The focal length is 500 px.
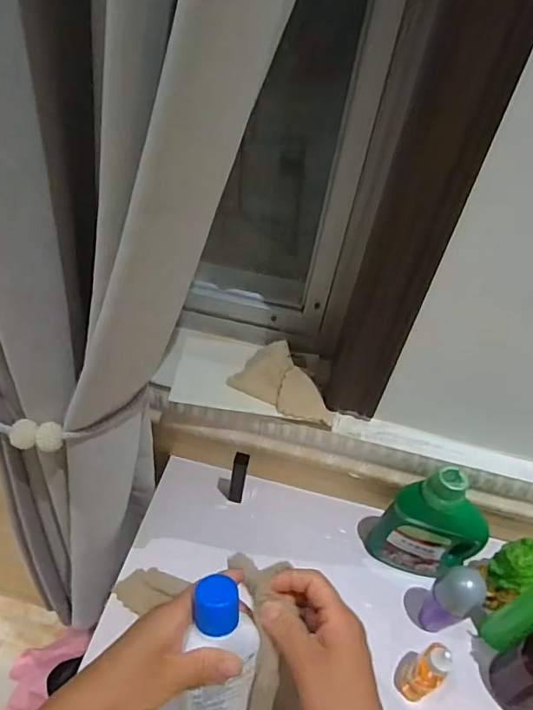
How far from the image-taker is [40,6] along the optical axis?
280mm

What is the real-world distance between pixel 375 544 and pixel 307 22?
1.891ft

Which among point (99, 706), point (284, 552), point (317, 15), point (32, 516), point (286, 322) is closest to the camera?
point (99, 706)

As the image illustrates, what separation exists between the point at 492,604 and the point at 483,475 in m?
0.15

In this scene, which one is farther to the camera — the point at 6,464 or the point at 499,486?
the point at 499,486

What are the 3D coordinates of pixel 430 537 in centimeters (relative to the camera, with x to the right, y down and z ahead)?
(19.2, 21.6, 58.4)

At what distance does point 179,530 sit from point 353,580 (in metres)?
0.23

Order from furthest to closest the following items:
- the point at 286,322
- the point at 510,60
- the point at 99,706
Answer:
1. the point at 286,322
2. the point at 510,60
3. the point at 99,706

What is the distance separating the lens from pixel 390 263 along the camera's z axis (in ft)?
1.61

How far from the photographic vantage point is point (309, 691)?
12.63 inches

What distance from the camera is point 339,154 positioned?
1.780ft

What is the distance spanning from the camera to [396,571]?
2.040 ft

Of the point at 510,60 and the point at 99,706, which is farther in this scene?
the point at 510,60

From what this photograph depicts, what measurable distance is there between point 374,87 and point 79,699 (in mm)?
555

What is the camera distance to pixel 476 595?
1.681 feet

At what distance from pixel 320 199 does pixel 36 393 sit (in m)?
0.37

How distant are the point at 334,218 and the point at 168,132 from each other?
0.37m

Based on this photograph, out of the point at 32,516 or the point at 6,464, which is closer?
the point at 6,464

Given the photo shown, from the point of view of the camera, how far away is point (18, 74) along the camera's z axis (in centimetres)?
28.7

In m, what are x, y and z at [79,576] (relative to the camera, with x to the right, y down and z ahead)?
(-0.246, 0.291, 0.619)

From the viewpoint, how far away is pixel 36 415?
45.1 cm

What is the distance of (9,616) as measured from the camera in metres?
1.34

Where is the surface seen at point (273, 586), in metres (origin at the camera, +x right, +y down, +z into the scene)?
(0.005, 0.179, 0.371)
